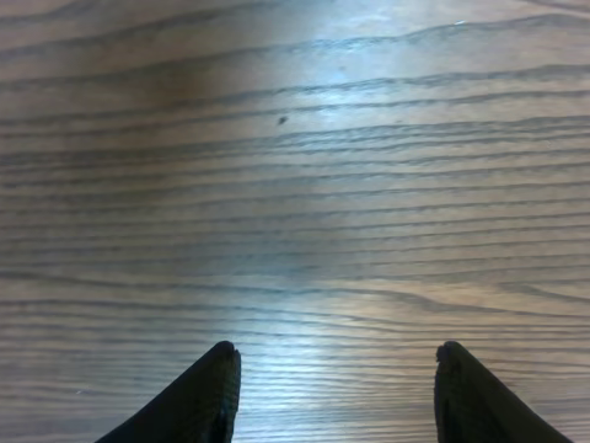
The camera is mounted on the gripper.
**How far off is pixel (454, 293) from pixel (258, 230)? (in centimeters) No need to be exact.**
10

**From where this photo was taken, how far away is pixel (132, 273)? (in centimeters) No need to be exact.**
17

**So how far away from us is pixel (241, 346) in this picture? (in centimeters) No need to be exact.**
18

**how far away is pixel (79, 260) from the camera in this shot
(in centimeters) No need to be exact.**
16

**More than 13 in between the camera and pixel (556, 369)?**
No

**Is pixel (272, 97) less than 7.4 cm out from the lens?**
No

